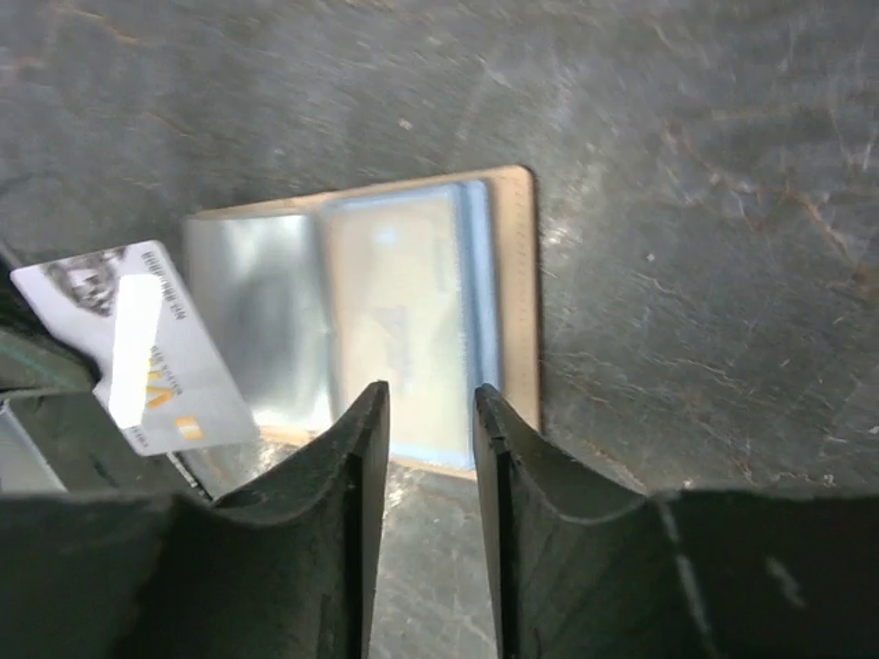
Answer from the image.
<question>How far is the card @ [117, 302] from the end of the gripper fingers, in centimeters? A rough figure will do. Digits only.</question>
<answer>11</answer>
